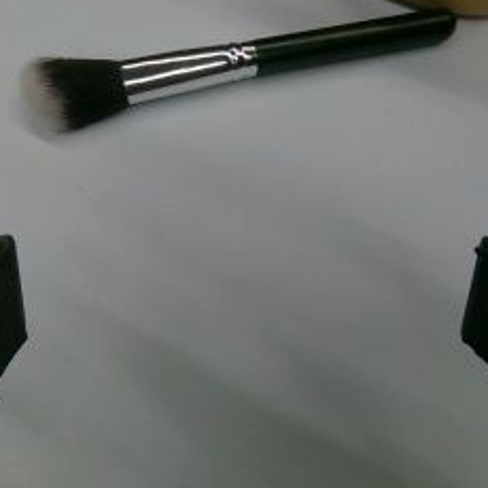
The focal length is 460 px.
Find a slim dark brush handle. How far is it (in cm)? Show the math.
Pixel: (342, 43)
Opposite edges: (258, 58), (454, 24)
Span in pixels = √((454 − 258)² + (58 − 24)²) = 199 px
Real span ≈ 7.1 cm
Depth = focal length × real span / span in pixels = 460 × 7.1 / 199 = 16.4 cm
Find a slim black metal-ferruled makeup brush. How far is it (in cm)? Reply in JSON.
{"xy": [77, 90], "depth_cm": 14.9}
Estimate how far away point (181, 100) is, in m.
0.164
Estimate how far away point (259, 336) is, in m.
0.131
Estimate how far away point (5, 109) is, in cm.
16.5
